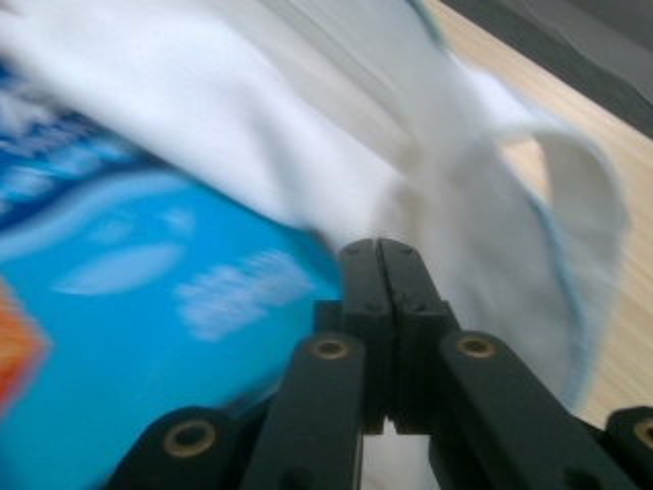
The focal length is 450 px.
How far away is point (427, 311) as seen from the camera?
0.076 m

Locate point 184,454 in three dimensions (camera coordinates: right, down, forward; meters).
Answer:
(-0.017, 0.025, 0.053)

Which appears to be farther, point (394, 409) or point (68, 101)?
point (68, 101)

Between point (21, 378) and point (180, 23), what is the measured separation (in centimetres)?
12.7

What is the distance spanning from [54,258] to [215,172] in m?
0.054

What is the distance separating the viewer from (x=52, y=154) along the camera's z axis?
0.508ft

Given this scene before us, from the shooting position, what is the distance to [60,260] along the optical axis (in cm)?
13.1

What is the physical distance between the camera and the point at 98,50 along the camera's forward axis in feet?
0.521

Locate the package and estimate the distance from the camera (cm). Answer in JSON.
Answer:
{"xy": [105, 284], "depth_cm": 12.6}

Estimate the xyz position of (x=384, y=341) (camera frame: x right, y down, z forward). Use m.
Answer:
(0.010, 0.016, 0.075)

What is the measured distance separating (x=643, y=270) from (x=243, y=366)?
0.234 meters

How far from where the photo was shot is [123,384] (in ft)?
0.360

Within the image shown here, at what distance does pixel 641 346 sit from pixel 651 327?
1.3cm

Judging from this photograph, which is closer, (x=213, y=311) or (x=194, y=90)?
(x=213, y=311)

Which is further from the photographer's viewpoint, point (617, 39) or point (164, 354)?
point (617, 39)

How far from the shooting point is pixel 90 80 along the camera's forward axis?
0.155 m

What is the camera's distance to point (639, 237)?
25.0 cm

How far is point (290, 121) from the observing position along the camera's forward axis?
140 millimetres
